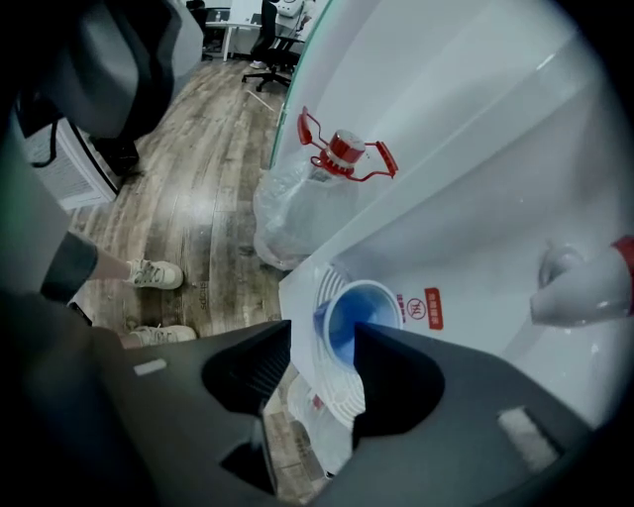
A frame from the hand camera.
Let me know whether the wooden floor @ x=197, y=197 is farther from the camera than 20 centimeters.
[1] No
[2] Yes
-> [2]
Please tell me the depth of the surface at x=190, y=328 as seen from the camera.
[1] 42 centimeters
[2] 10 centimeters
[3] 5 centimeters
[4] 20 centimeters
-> [1]
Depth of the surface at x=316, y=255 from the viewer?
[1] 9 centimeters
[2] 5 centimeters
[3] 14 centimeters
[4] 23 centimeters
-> [4]
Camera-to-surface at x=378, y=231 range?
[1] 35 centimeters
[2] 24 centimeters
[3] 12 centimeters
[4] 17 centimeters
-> [3]
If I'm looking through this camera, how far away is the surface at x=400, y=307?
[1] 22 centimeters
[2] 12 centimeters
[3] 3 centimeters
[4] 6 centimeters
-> [2]
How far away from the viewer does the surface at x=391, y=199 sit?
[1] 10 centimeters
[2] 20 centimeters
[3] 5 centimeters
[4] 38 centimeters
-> [1]
